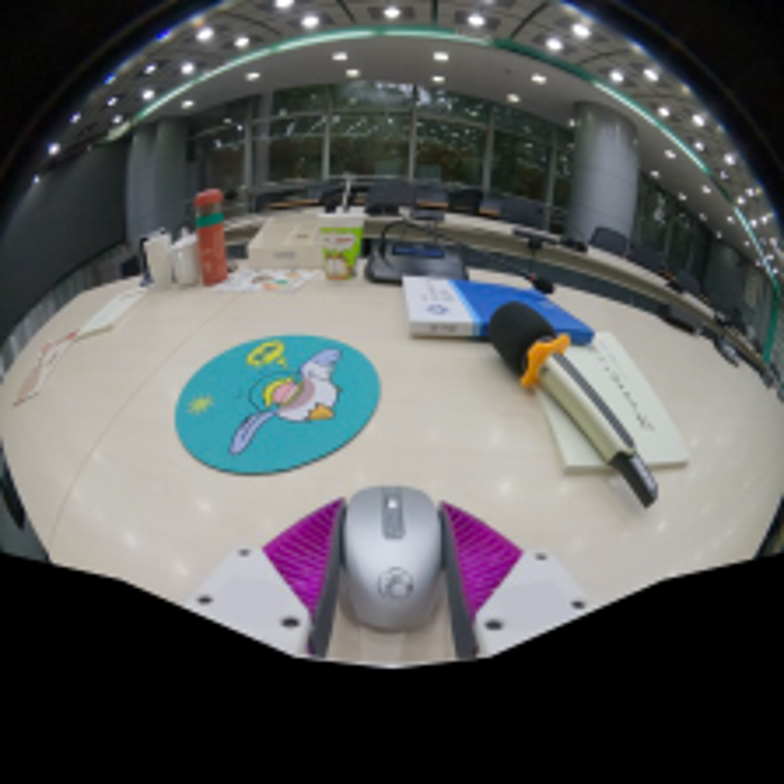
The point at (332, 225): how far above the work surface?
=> Its height is 11.8 cm.
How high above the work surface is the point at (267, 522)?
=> Its height is 0.0 cm.
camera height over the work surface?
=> It's 19.2 cm up.
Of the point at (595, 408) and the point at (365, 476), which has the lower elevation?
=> The point at (365, 476) is lower.
